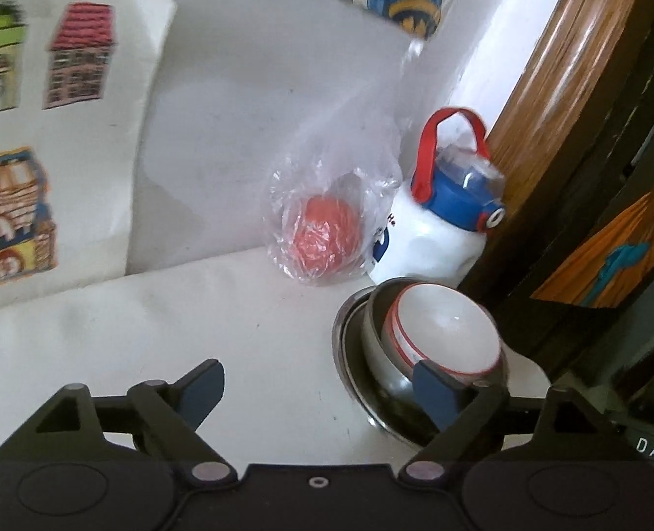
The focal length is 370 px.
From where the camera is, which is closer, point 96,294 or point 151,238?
point 96,294

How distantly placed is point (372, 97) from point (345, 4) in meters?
0.101

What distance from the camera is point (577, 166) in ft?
1.484

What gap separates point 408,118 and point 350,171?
0.252 ft

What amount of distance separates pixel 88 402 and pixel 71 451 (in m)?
0.025

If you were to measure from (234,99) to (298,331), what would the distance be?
0.185 metres

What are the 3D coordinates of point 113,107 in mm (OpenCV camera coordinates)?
(-128, -97, 178)

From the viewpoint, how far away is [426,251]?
1.066 feet

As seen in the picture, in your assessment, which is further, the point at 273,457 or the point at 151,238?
the point at 151,238

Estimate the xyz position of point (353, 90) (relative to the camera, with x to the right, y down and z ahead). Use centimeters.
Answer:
(2.4, -15.4, 29.4)

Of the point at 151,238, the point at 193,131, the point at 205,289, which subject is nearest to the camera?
the point at 193,131

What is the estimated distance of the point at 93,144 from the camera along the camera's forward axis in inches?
7.27

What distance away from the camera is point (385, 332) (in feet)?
0.806

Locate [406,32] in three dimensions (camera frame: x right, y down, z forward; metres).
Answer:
(0.072, -0.211, 0.277)

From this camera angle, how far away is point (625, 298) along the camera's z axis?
919 millimetres

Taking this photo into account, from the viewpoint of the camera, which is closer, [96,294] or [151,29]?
[151,29]

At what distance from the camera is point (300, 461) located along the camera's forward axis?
0.210m

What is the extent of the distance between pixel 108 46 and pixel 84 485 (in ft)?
0.678

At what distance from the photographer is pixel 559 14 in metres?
0.260

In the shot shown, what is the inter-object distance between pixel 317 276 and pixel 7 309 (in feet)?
0.865

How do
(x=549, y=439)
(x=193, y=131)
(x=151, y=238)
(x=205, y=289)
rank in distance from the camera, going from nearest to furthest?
(x=549, y=439), (x=193, y=131), (x=151, y=238), (x=205, y=289)

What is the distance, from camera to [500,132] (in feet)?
1.169

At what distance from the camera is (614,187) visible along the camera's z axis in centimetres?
49.9
